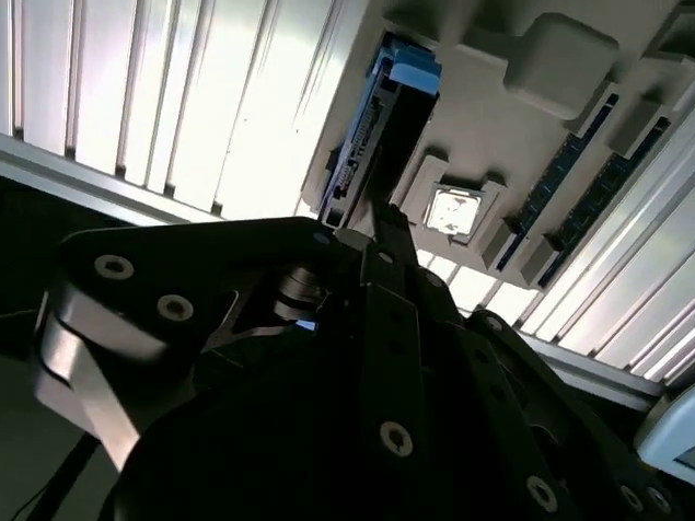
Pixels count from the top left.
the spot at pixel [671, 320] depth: 36.9 centimetres.
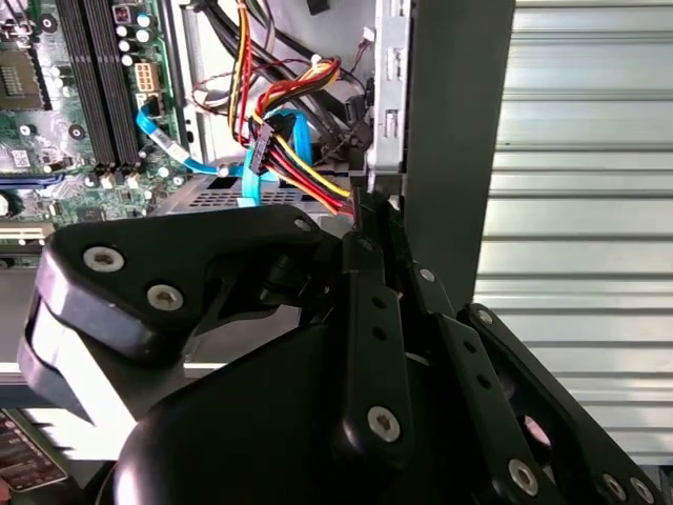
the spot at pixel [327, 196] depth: 16.6 centimetres.
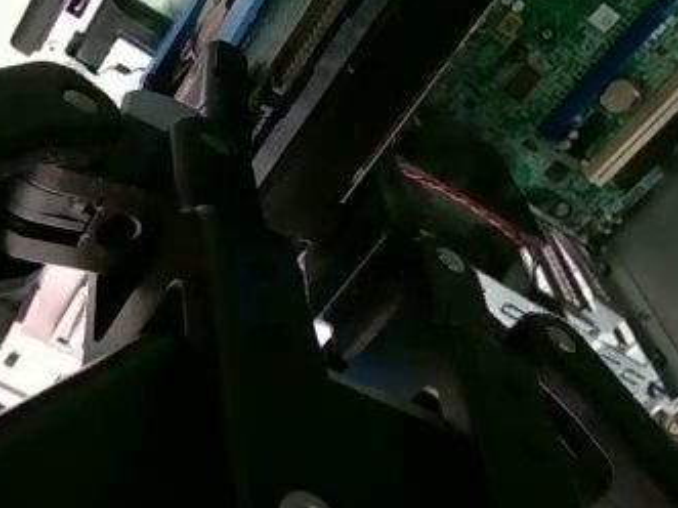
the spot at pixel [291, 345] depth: 8.6 centimetres.
